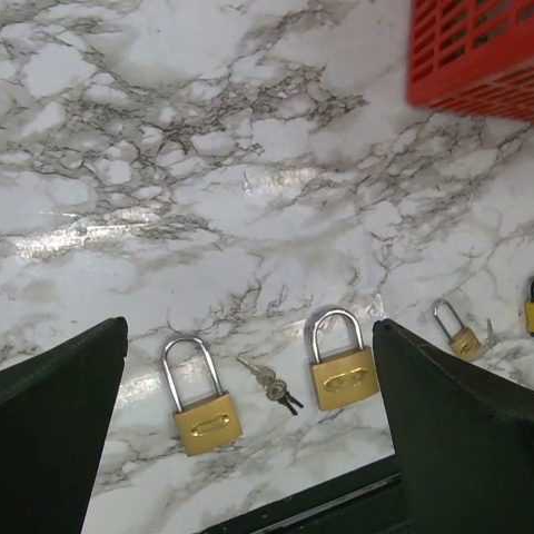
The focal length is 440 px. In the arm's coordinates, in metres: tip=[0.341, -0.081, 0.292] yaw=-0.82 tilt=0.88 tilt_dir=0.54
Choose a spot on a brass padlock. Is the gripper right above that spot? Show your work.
Brass padlock: at (463, 342)
Spot straight below the gripper: (189, 285)
Gap right in the picture ≈ 0.299 m
Gap up in the picture ≈ -0.067 m
Picture right, in the arm's axes = (cos(yaw), sin(yaw)) = (cos(-0.82), sin(-0.82)) = (0.682, -0.731)
Picture up, in the arm's axes = (-sin(yaw), cos(yaw)) = (0.731, 0.682)
Move = gap right × picture right + gap up × picture up = 0.299 × (0.682, -0.731) + (-0.067) × (0.731, 0.682) = (0.155, -0.264) m
New position = tip + move = (0.341, -0.081) + (0.155, -0.264) = (0.496, -0.345) m
Distance to move = √(0.155² + (-0.264)²) = 0.306 m
Lined up (within 0.02 m)? 0.306 ≥ 0.02, so no
